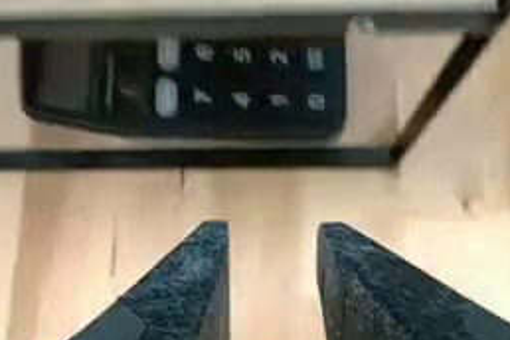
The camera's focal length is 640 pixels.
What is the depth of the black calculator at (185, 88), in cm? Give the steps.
Real size ~ 14.2 cm
Opposite edges: (22, 88), (344, 88)
Size in pixels = 344 - 22 = 322 px
Depth = focal length * real size / size in pixels = 640 * 14.2 / 322 = 28.2 cm
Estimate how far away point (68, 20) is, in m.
0.165
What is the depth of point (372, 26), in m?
0.164
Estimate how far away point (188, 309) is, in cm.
7.3
